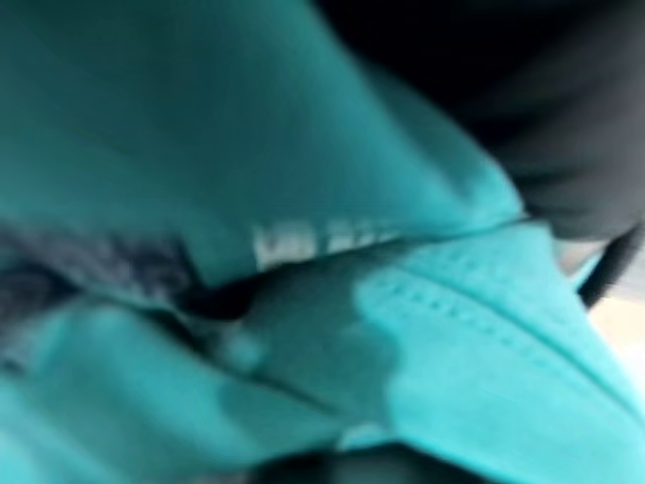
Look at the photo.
How far is point x=624, y=155 from me, looking through this camera?
approximately 0.071 m
Point x=554, y=345 is how far from the camera?
approximately 0.060 m
Where along the depth axis is point x=536, y=146, counting from the camera?
approximately 0.067 m
Along the viewing direction, how far away is point x=389, y=312?
approximately 0.060 m
I'm wondering how far point x=554, y=345 is from point x=325, y=319.
approximately 0.046 m
camera to point x=463, y=307 distance pls
approximately 0.061 m
Please tell me the depth of point x=325, y=319 as seen from the camera.
approximately 0.061 m
